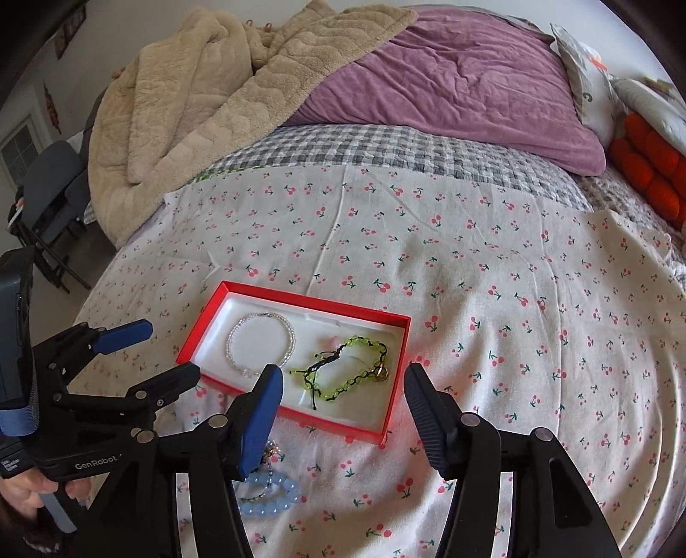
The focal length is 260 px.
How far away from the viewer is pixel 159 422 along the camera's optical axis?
20.5 centimetres

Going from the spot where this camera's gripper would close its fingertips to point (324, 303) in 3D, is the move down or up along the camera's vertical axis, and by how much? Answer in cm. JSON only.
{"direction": "up", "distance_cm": 3.5}

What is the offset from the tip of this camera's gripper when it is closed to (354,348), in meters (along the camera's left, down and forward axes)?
(-0.007, 0.000, 0.076)

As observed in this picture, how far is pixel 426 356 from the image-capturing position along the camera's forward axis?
0.22m

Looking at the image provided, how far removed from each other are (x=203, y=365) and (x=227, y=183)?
0.33 meters

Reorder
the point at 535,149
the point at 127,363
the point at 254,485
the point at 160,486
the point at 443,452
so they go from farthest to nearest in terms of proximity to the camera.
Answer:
the point at 535,149
the point at 127,363
the point at 254,485
the point at 443,452
the point at 160,486

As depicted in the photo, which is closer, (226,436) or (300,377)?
(226,436)

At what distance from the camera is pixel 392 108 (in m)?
0.43

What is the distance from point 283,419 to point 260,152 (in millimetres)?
448

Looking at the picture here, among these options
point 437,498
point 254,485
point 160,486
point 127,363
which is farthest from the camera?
point 127,363

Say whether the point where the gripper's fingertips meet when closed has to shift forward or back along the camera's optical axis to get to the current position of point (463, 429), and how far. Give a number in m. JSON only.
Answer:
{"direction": "back", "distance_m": 0.060}

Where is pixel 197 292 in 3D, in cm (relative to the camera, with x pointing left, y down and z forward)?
(18.2, -1.2, 29.3)

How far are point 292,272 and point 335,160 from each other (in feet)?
0.67

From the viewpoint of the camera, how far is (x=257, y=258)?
1.028 ft

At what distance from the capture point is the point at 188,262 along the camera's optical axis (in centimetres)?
33.1

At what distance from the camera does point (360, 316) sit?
21.0 cm

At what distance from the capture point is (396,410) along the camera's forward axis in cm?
20.6

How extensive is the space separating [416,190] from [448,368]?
9.21 inches

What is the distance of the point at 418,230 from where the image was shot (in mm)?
315

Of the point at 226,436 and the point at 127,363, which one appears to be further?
the point at 127,363

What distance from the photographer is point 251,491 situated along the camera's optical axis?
0.17 metres

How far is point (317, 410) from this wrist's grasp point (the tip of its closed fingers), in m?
0.07

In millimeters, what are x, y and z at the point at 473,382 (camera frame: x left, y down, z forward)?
(-108, 67, 196)

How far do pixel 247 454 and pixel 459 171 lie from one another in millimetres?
412

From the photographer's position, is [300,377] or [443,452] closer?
[443,452]

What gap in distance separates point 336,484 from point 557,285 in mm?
304

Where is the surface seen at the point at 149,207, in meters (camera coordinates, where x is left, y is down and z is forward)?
(0.435, -0.213, 0.445)
